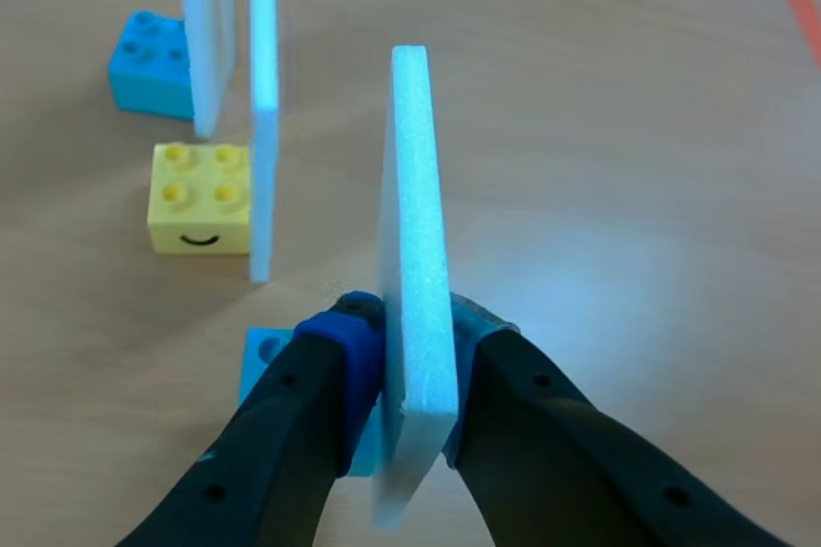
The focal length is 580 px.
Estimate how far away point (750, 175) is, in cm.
26.2
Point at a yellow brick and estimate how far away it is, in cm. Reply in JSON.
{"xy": [197, 198], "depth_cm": 17.7}
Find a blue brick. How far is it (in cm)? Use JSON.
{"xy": [148, 67], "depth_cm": 20.3}
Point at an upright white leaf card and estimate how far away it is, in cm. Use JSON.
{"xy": [414, 222], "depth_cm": 9.5}
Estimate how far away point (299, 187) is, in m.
0.214
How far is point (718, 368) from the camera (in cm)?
21.1
